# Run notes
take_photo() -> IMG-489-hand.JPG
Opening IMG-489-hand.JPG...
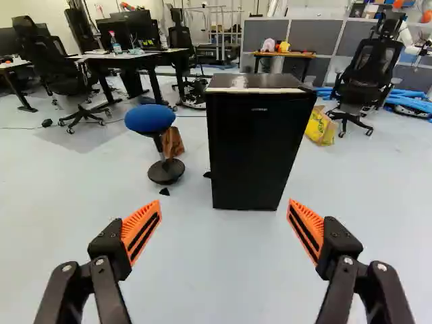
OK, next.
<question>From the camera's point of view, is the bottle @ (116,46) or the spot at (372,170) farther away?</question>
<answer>the bottle @ (116,46)</answer>
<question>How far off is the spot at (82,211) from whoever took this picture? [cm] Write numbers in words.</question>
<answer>one hundred thirteen centimetres</answer>
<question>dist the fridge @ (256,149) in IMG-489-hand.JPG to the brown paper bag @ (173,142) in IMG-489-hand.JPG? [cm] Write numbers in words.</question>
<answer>ninety-six centimetres</answer>
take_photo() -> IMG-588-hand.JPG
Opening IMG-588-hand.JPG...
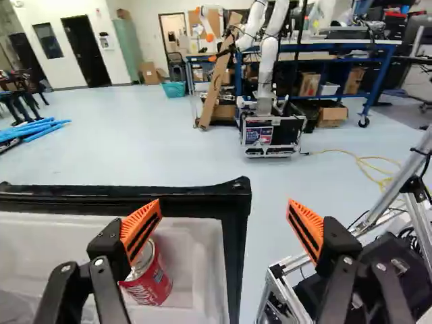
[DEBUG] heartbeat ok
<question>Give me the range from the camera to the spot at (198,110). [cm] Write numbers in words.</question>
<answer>three hundred centimetres</answer>
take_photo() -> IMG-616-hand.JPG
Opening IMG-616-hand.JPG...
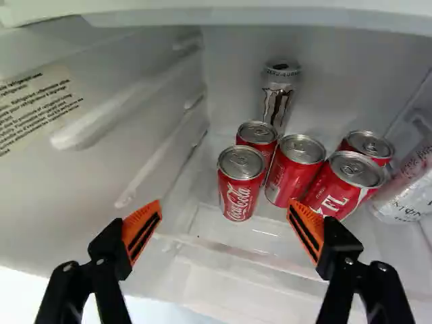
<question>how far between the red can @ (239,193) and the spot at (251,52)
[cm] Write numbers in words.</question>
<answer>twenty-six centimetres</answer>
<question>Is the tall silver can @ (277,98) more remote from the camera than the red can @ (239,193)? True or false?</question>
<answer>true</answer>
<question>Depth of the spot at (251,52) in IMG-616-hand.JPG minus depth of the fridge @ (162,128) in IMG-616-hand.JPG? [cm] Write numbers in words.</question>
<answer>six centimetres</answer>
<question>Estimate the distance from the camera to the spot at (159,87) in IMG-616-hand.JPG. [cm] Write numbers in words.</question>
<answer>twenty centimetres</answer>
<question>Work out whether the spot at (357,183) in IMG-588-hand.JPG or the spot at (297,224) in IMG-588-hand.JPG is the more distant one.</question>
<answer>the spot at (357,183) in IMG-588-hand.JPG</answer>
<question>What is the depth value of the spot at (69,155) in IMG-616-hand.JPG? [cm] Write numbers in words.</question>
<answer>twelve centimetres</answer>
